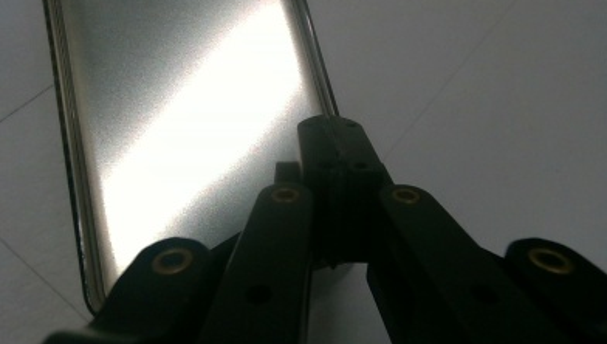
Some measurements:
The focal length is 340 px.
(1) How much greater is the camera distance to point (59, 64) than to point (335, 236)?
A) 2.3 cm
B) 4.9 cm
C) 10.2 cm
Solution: A
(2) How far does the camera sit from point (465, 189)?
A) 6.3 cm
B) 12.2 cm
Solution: B
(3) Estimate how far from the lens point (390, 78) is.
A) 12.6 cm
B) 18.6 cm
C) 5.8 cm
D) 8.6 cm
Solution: A
